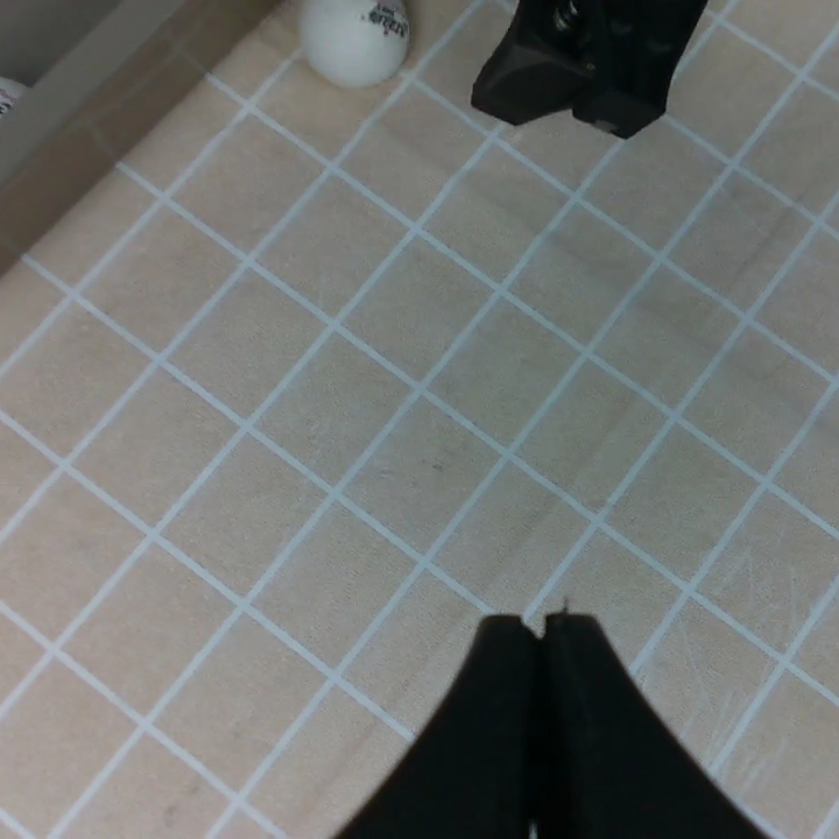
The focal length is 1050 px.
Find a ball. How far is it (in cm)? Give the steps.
Position in the image: (373, 48)
Endpoints: (302, 44), (408, 44)
Apparent span = 408 - 302 = 106 px
Actual span ~ 3.8 cm
Depth = focal length * actual span / apparent span = 1050 * 3.8 / 106 = 37.6 cm
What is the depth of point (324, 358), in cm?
36.7
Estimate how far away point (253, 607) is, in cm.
34.6
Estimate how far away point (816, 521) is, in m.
0.365
